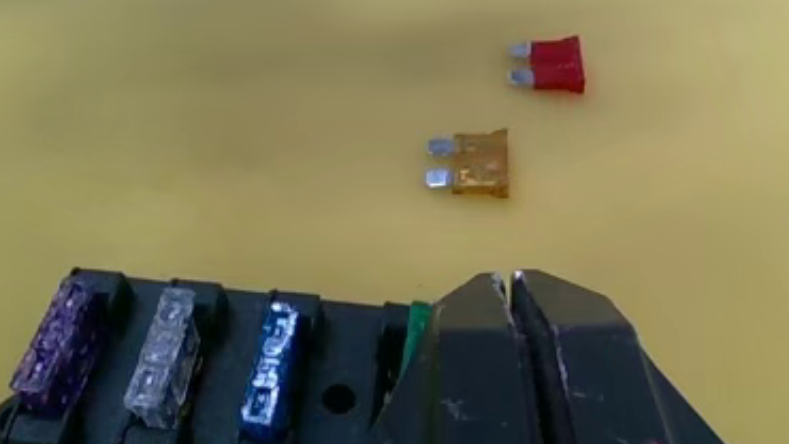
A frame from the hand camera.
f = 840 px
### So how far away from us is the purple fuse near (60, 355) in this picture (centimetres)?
Approximately 11.5cm.

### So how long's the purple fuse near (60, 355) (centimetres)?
Approximately 1.9cm.

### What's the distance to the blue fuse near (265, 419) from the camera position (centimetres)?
Approximately 10.9cm.

